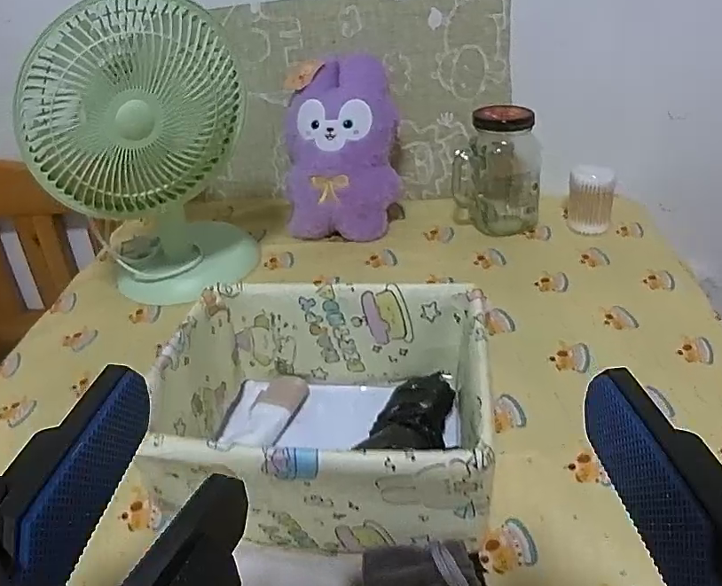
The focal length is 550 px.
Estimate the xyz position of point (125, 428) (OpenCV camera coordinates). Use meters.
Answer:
(-0.047, 0.029, 0.101)

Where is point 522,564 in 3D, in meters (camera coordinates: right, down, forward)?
(0.093, 0.162, 0.284)

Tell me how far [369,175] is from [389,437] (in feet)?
1.209

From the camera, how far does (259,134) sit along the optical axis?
706 mm

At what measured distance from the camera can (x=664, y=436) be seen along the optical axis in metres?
0.085

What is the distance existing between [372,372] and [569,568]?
201 millimetres

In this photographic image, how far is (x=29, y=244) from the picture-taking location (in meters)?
0.807

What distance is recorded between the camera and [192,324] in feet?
1.170

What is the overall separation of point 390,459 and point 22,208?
0.795 m

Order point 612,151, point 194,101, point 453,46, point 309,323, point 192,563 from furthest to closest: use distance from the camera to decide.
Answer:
point 612,151, point 453,46, point 194,101, point 309,323, point 192,563

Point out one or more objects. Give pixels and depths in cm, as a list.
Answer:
- black rolled sock [411, 409]: 35.5 cm
- yellow cartoon-print fabric box [333, 503]: 27.0 cm
- beige cuff [263, 409]: 38.8 cm
- grey rolled sock [415, 582]: 23.2 cm
- white rolled sock [286, 577]: 23.4 cm

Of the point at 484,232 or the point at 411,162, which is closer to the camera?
the point at 484,232

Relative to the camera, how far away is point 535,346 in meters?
0.451

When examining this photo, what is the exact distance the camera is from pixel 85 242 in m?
0.814

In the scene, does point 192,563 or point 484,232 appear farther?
point 484,232

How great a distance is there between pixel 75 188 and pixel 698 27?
2.515ft

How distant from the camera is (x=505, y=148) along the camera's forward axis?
1.884 feet

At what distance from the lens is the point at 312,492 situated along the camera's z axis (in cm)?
26.7
